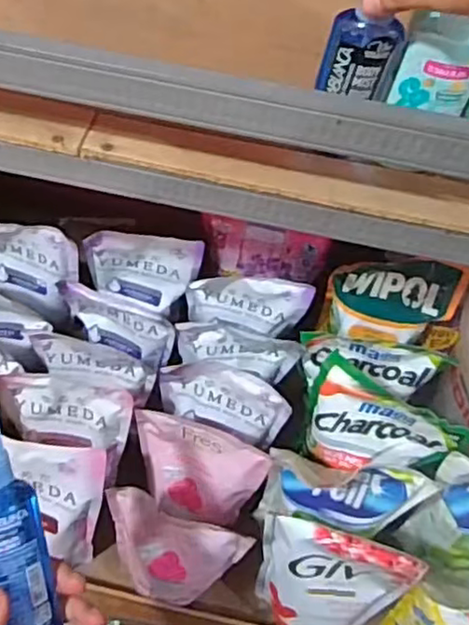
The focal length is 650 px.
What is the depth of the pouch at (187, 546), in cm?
59.8
